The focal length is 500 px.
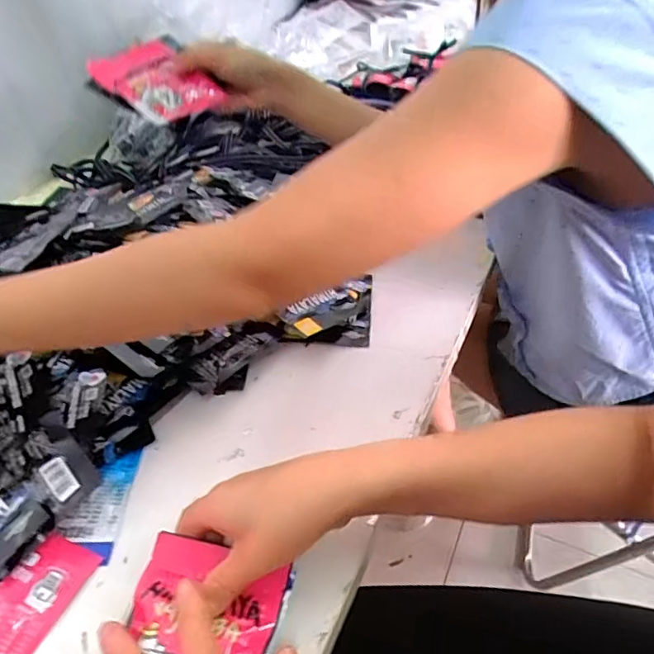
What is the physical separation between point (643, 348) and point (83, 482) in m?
0.512

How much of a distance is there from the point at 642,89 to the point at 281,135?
56.0cm

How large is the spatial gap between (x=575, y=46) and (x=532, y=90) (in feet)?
0.104

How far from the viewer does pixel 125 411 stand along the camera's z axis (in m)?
0.416

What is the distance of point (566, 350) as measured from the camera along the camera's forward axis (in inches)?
20.46

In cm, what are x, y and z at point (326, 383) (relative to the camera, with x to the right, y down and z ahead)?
(0.0, 5.1, 44.6)

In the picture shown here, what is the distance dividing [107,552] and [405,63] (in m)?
1.013

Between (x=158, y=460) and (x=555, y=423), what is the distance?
0.973ft

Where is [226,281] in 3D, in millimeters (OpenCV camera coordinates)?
(-64, -29, 321)

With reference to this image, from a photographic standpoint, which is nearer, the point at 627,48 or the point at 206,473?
the point at 627,48

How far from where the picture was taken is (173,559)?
12.41 inches

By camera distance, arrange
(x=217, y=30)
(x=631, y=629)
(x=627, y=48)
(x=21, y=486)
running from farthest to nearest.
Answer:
(x=217, y=30)
(x=631, y=629)
(x=21, y=486)
(x=627, y=48)

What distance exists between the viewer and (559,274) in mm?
465

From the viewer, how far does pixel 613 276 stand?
1.436 feet

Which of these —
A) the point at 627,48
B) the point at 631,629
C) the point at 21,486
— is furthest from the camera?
the point at 631,629

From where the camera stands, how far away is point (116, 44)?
82.9 cm

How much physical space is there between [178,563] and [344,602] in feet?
0.353

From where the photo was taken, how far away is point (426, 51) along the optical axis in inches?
40.81

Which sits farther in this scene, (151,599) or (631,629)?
(631,629)

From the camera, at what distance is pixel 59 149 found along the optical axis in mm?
812

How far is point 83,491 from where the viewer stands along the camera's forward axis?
0.356 m

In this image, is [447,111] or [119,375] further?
[119,375]

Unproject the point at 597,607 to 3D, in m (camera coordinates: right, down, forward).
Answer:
(0.249, 0.258, 0.459)
